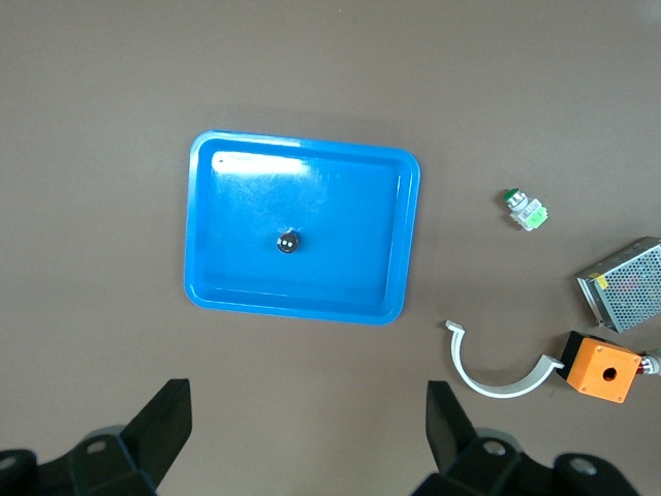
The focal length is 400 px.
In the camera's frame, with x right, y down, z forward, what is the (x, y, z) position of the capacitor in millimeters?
(-66, -12, 575)

